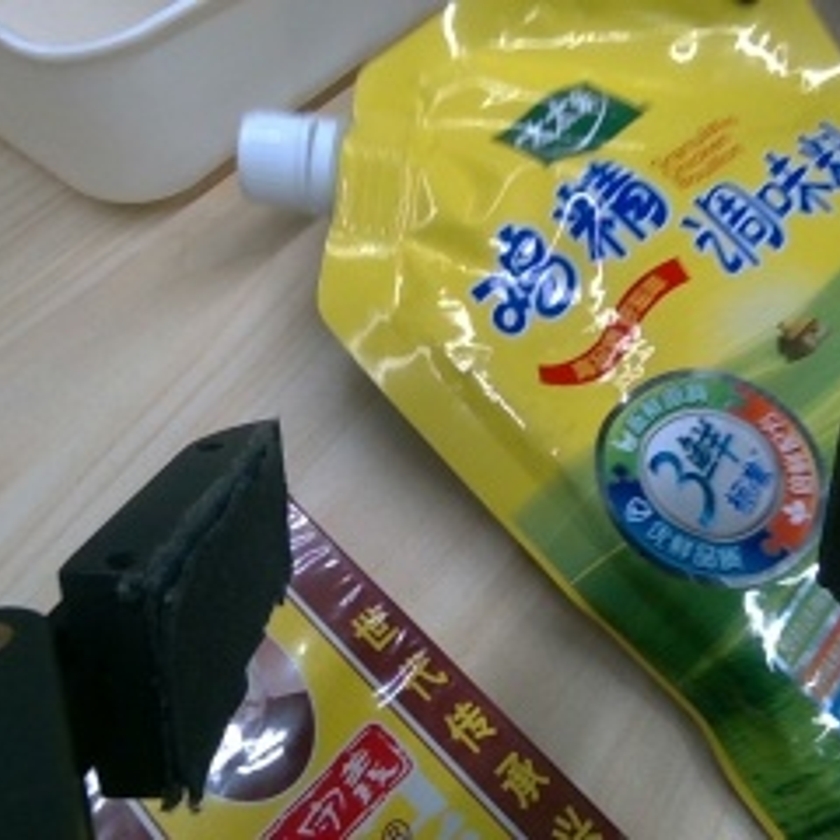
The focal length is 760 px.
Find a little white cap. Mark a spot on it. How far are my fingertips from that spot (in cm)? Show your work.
Where the fingertips would meet: pixel (554, 470), depth ≈ 11.4 cm
Little white cap: pixel (285, 141), depth ≈ 17.0 cm
Ahead = object depth - fingertip depth = 17.0 - 11.4 = 5.6 cm
Right of the fingertips ≈ -5.6 cm
Down from the fingertips ≈ -7.0 cm
Straight-line distance = √(ahead² + right² + down²) = √(5.6² + (-5.6)² + (-7.0)²) = 10.6 cm
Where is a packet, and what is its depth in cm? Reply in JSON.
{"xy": [372, 750], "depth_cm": 11.7}
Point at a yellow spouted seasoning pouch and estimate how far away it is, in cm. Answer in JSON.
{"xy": [666, 267], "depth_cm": 15.6}
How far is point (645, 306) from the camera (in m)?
0.154
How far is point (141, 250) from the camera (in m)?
0.191
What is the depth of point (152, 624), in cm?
6.3
